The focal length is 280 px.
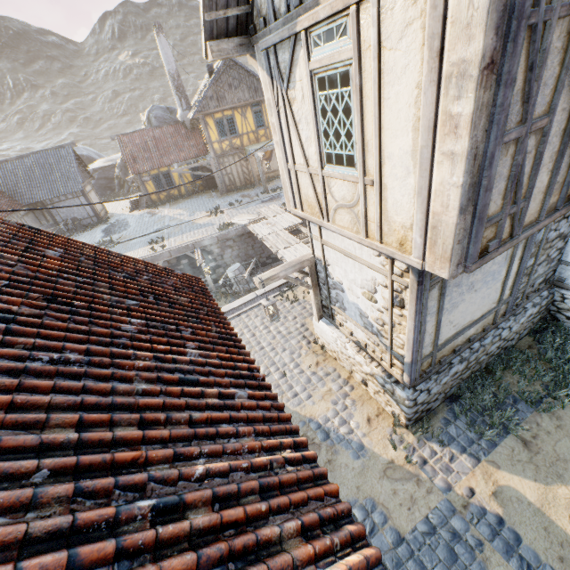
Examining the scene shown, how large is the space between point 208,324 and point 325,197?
2.99 metres

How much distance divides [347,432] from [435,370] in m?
2.28

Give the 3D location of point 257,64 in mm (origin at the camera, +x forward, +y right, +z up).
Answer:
(5242, -500, 4055)

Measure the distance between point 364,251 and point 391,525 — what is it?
15.3 feet

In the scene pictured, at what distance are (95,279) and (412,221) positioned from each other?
182 inches

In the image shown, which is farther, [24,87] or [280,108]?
[24,87]

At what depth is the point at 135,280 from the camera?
5.02 m

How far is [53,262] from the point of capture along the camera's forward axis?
4.19 meters

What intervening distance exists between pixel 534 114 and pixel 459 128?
38.3 inches

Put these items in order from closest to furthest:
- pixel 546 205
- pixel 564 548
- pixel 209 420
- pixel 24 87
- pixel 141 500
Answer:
1. pixel 141 500
2. pixel 209 420
3. pixel 546 205
4. pixel 564 548
5. pixel 24 87

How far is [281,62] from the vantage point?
450 cm

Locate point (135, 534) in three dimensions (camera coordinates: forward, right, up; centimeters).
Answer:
(170, -89, -149)

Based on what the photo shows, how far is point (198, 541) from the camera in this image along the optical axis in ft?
6.16

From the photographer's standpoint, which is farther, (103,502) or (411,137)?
(411,137)

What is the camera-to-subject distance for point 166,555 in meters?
1.73

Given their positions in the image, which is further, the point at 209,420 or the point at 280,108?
the point at 280,108

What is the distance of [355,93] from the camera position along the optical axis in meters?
3.47

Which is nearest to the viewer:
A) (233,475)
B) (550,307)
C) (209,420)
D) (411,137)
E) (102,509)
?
(102,509)

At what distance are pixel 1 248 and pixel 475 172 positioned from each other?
5857 mm

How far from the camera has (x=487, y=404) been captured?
596 cm

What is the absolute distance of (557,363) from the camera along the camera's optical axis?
21.1ft

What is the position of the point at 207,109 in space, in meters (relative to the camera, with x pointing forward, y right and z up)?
(20.75, -5.61, 12.74)

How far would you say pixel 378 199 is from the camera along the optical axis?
12.8 feet
